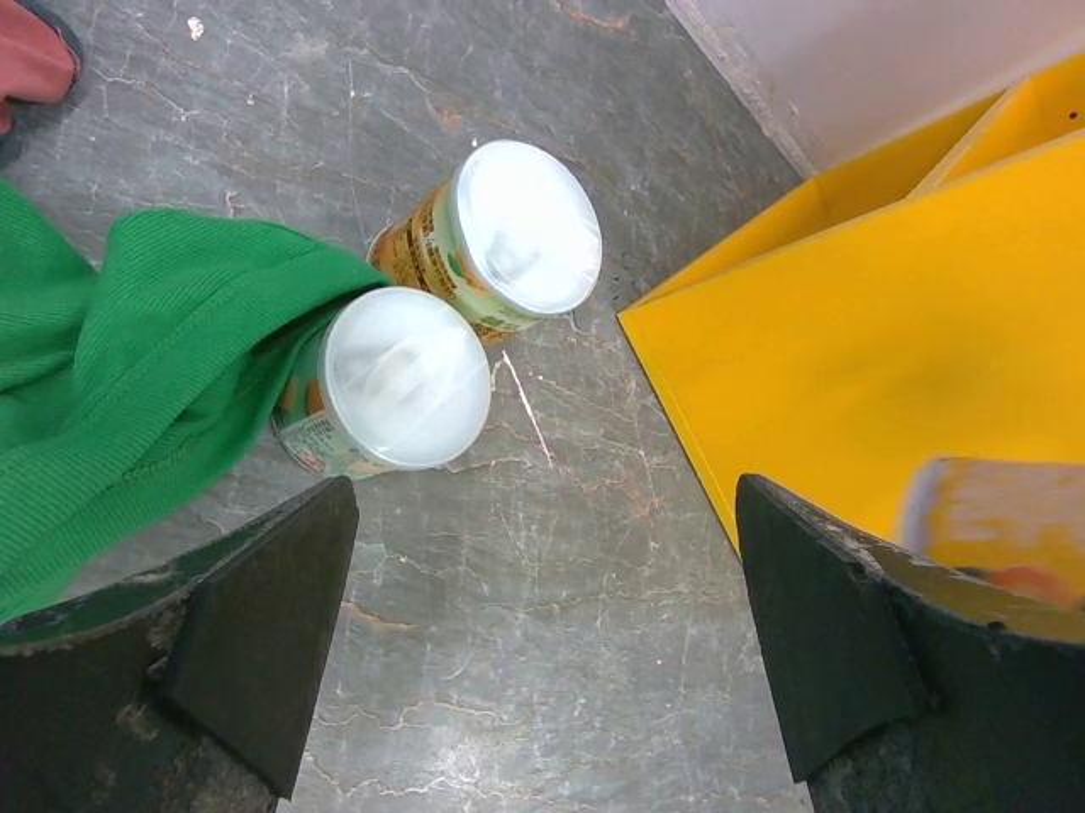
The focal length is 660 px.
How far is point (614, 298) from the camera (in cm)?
42.8
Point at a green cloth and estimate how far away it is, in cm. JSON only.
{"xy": [144, 368], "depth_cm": 21.0}
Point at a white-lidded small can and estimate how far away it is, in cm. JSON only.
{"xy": [502, 241], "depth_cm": 26.5}
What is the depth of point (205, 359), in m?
0.22
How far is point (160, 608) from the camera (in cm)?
8.0
